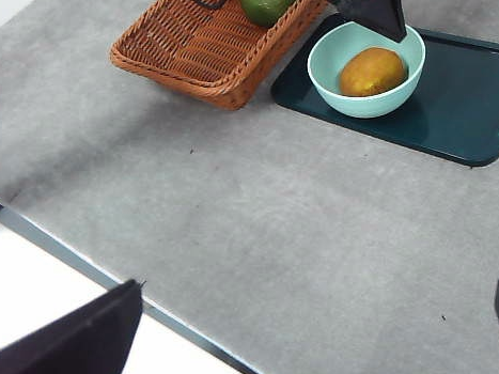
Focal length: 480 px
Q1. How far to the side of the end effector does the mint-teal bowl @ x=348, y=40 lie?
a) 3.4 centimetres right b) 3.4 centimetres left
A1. a

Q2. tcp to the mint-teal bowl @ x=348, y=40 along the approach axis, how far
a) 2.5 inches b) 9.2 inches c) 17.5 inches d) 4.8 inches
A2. c

